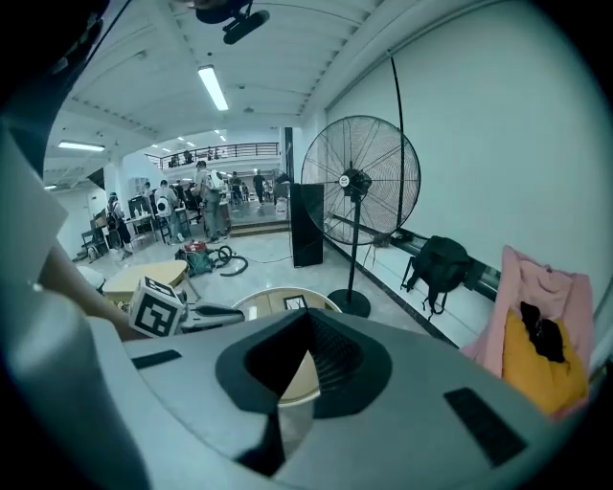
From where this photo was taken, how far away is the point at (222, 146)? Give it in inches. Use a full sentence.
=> The distance from the camera to the point at (222, 146) is 185.4 inches.
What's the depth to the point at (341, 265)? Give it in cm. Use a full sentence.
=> The camera sees the point at (341, 265) at a depth of 203.7 centimetres.
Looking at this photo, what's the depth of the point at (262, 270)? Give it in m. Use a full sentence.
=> The z-distance from the camera to the point at (262, 270) is 1.949 metres.
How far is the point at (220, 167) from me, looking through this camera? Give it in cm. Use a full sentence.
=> In camera coordinates, the point at (220, 167) has a depth of 499.3 centimetres.
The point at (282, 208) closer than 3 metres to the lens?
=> nope
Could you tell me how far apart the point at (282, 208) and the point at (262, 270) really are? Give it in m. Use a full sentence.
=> The segment joining the point at (282, 208) and the point at (262, 270) has a length of 2.391 metres.
